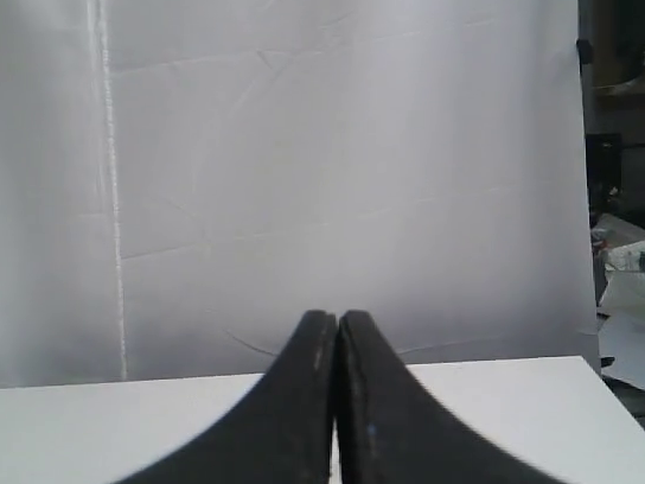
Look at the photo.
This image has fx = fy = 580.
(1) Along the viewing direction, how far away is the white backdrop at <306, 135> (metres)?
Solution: 0.776 m
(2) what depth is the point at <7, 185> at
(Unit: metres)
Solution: 0.795 m
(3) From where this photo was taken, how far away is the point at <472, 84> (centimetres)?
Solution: 75.7 cm
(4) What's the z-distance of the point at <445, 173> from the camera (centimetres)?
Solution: 78.2 cm
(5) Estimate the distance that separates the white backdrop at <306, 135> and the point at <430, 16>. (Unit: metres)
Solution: 0.221 m
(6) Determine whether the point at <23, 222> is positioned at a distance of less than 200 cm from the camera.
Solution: yep
